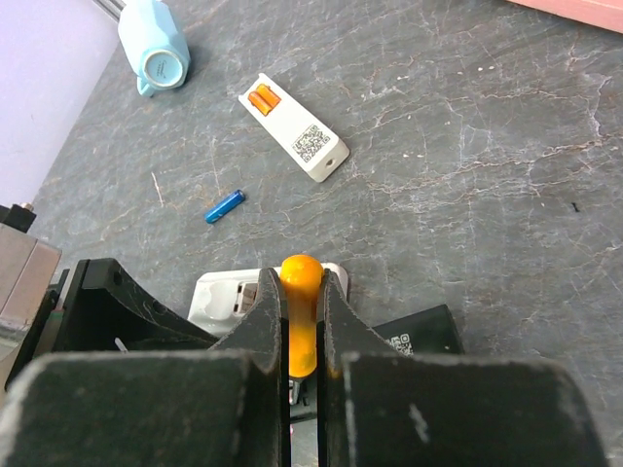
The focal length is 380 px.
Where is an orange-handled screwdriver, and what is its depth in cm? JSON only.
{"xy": [300, 316], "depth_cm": 13.3}
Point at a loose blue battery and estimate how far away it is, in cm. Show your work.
Position in the image: (224, 206)
Edge pixels: (207, 221), (243, 192)
Size in the image = √((243 - 207)² + (221 - 192)²) = 46 px
Physical size ≈ 4.3 cm
Distance = focal length × physical size / size in the image = 380 × 4.3 / 46 = 35.5 cm
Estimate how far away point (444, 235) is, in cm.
22.5
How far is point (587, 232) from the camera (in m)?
0.186
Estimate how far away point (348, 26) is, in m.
0.356
